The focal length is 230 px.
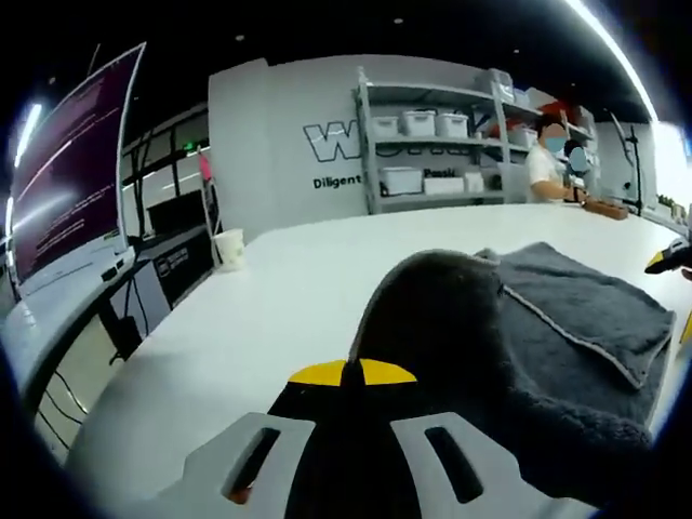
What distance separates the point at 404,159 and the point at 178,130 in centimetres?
334.0

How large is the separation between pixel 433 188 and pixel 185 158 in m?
3.420

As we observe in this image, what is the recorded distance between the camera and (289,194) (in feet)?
7.954

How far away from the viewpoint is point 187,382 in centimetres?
16.4

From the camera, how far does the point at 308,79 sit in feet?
6.727

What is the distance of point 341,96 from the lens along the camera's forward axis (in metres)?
2.178

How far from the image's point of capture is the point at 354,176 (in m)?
2.492

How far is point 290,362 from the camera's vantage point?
0.198 m

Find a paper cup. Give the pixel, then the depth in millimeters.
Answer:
(229, 249), 454 millimeters

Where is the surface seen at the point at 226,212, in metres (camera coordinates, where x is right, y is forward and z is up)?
(-1.364, 2.241, 0.511)

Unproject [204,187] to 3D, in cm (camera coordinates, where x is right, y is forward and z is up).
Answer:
(-153.2, 198.9, 75.1)

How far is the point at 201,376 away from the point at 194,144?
362.6cm

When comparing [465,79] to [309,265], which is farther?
[465,79]

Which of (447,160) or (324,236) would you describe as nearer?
(324,236)

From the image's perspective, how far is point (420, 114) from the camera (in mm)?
1718

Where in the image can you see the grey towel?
(562, 314)

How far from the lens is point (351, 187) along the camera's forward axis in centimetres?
252.8

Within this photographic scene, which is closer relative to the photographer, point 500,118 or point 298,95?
point 500,118

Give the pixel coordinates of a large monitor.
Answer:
[70, 173]
